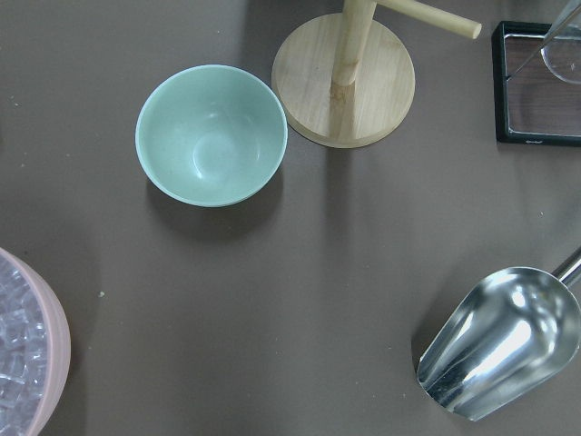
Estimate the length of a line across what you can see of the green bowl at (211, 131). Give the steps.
Real size ≈ 13.3 cm
Edges: (135, 136), (286, 136)
Apparent size = 286 - 135 = 151 px
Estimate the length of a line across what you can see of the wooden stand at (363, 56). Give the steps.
Real size ≈ 13.3 cm
Edges: (318, 17), (411, 98)
Apparent size = √((411 - 318)² + (98 - 17)²) = 123 px
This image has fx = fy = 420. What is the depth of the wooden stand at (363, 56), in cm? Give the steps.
Distance = focal length · real size / apparent size = 420 · 13.3 / 123 = 45.4 cm
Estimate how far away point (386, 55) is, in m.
0.441
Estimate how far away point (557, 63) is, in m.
0.405
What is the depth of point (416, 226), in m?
0.415
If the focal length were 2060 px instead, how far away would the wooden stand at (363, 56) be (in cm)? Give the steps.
Distance = focal length · real size / apparent size = 2060 · 13.3 / 123 = 222.7 cm
